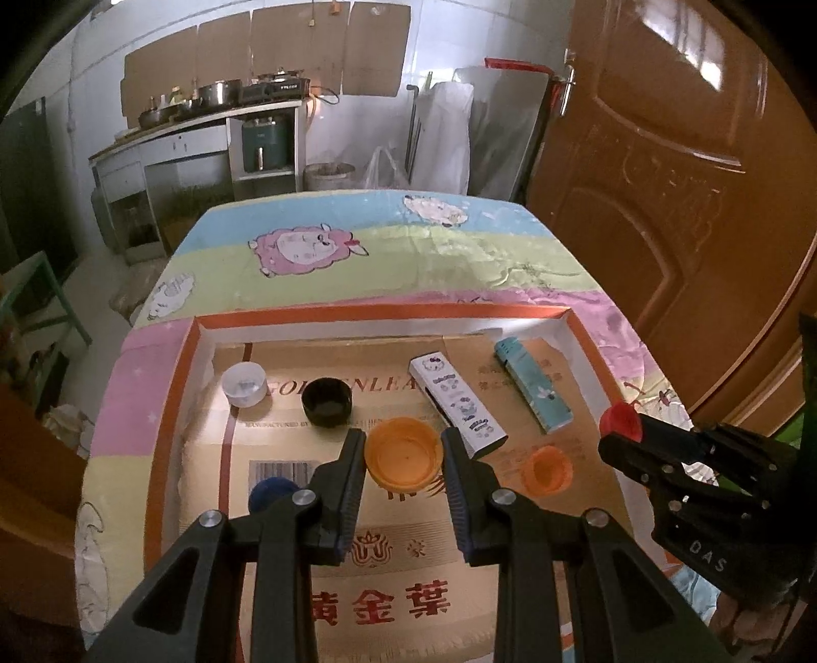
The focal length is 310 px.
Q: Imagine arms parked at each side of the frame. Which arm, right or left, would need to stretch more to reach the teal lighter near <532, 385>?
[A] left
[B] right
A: A
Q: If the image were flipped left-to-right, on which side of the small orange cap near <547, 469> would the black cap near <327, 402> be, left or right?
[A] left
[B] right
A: B
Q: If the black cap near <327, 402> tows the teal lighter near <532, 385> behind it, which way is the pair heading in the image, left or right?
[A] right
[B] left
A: B
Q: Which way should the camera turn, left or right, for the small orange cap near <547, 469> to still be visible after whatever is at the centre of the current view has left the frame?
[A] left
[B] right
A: B
